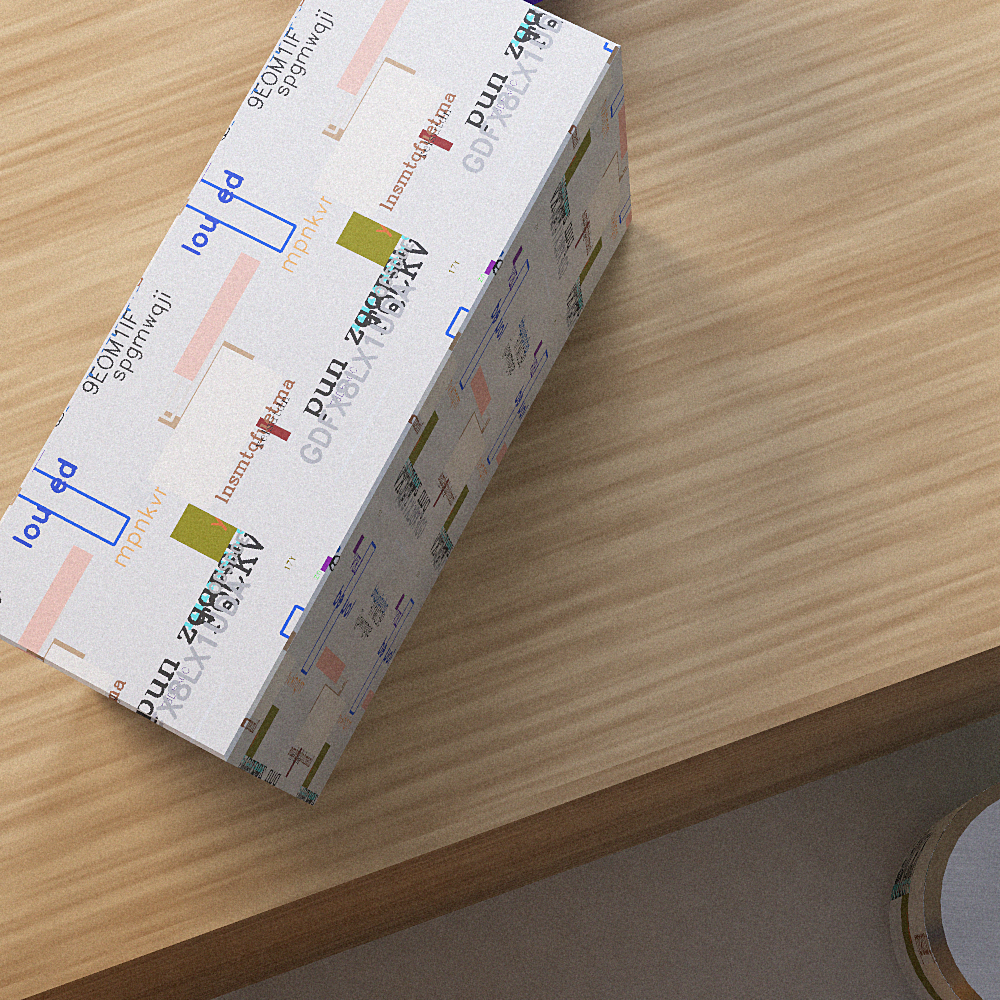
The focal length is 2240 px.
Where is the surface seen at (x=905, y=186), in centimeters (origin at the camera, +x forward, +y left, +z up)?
(52.7, -9.5, 7.4)

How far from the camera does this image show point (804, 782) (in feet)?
2.303

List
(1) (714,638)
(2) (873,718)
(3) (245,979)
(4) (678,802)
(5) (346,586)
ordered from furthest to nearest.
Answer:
(3) (245,979), (4) (678,802), (2) (873,718), (1) (714,638), (5) (346,586)

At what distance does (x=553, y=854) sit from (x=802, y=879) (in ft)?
0.363

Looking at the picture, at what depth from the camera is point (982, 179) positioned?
52.6cm

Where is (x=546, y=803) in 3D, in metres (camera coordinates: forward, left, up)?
(0.503, -0.010, -0.068)

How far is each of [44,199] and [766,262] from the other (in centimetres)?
17.5

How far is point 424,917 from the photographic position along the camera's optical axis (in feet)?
2.269

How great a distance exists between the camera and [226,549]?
0.417m

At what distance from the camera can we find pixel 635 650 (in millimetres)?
509

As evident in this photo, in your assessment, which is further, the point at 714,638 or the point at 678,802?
the point at 678,802

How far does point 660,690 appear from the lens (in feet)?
1.661

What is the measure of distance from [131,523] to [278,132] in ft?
0.267

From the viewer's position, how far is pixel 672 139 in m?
0.534

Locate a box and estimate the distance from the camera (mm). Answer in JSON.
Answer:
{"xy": [321, 373], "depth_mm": 423}

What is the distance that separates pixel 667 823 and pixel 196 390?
0.955 ft

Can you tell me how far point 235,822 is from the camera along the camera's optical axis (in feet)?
1.665

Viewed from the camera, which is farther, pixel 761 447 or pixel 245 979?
pixel 245 979
